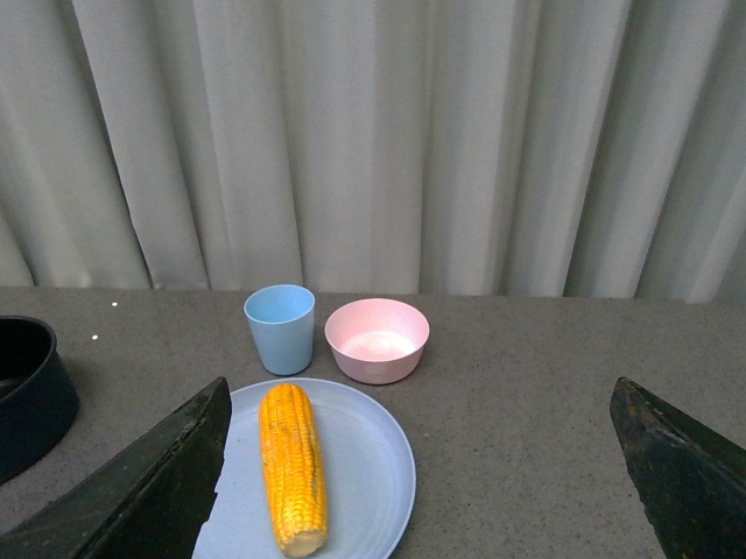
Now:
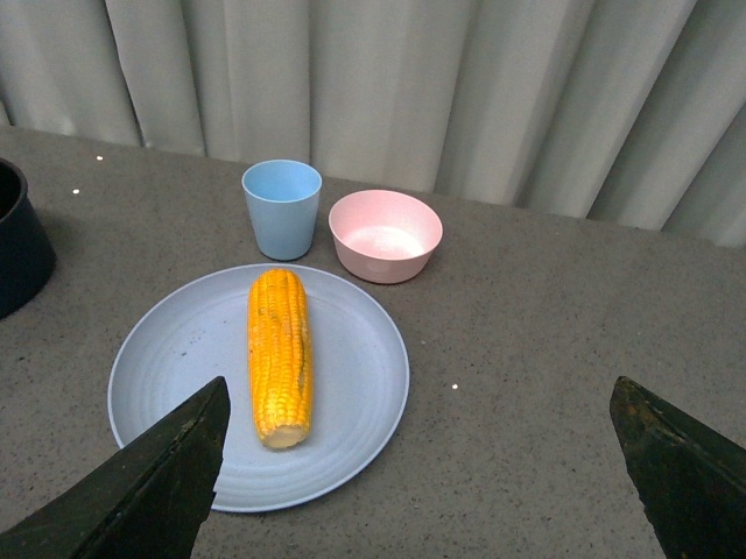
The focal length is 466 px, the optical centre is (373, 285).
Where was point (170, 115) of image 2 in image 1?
[176, 259]
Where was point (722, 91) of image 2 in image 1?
[648, 174]
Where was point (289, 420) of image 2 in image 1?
[307, 526]
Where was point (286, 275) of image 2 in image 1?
[291, 388]
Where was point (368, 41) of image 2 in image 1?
[341, 176]
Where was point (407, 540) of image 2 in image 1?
out of view
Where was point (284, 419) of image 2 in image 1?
[302, 525]
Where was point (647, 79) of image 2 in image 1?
[583, 173]
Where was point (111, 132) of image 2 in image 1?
[124, 280]
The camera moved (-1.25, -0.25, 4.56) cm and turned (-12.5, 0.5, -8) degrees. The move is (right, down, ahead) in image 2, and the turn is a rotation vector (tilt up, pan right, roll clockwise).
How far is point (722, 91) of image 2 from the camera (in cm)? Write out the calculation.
Same point in image 1: (648, 174)
Lens distortion: small
With the camera's turn undone = (648, 174) rotated by (12.5, -0.5, 8) degrees = (683, 104)
Disparity in x = 683 - 722 = -39 px
Pixels from centre = 683 - 373 = 310 px
Depth = (focal length * move right - pixels from centre * move ahead) / disparity = (466 * (-1.25) - 310 * 4.56) / (-39) = (-582.5 - 1413.6) / (-39) = -1996.1 / (-39) = 51.2 cm
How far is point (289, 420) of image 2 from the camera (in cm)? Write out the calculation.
Same point in image 1: (307, 526)
Lens distortion: small
With the camera's turn undone = (307, 526) rotated by (12.5, -0.5, 8) degrees = (285, 399)
Disparity in y = 399 - 420 = -21 px
Pixels from centre = 399 - 285 = 114 px
Depth = (focal length * move down - pixels from centre * move ahead) / disparity = (466 * (-0.25) - 114 * 4.56) / (-21) = (-116.5 - 519.84) / (-21) = -636.34 / (-21) = 30.3 cm
